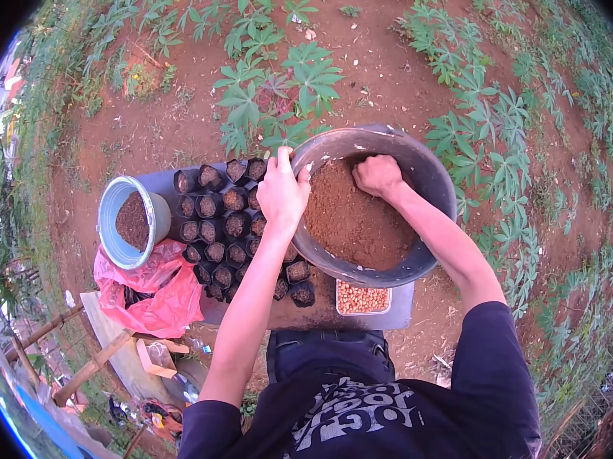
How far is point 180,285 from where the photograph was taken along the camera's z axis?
2.063 ft

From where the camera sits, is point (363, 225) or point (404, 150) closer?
point (404, 150)

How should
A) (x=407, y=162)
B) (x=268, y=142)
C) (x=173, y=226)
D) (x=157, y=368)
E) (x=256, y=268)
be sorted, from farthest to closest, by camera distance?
(x=157, y=368), (x=268, y=142), (x=173, y=226), (x=407, y=162), (x=256, y=268)

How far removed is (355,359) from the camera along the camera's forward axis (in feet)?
1.57

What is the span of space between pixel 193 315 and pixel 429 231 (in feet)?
2.08

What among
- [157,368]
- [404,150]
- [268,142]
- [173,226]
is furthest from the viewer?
[157,368]

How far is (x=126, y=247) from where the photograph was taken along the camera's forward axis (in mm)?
584

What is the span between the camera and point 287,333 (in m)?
0.64

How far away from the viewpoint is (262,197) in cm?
38.6

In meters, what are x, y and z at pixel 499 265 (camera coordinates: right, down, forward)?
(1.080, 0.197, 0.983)

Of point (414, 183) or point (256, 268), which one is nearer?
point (256, 268)

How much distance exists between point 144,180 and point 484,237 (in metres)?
1.53

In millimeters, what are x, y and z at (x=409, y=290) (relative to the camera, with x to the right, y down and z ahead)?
(294, 174, 616)

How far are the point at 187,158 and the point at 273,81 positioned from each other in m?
0.92

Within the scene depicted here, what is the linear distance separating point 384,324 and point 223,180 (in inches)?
24.59

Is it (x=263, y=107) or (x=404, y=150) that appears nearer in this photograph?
(x=404, y=150)

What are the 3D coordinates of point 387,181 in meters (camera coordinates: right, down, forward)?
(0.164, -0.099, 0.455)

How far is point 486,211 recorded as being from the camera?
50.12 inches

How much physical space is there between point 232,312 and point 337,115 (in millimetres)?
1320

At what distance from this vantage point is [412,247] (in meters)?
0.48

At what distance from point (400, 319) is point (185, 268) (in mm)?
659

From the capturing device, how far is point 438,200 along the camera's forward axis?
1.377 ft

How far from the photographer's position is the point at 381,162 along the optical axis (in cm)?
46.0
